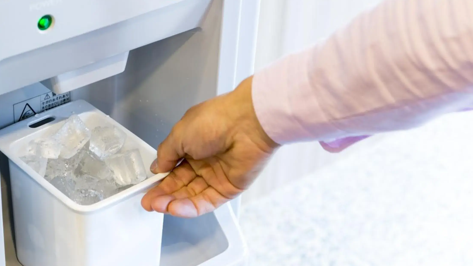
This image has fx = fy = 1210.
### Where along the depth axis is the warning label sticker at [38, 105], counting from the camera in meters? No need to be exact. Reply in plain English.
The photo places the warning label sticker at [38, 105] at a depth of 1.4 metres.

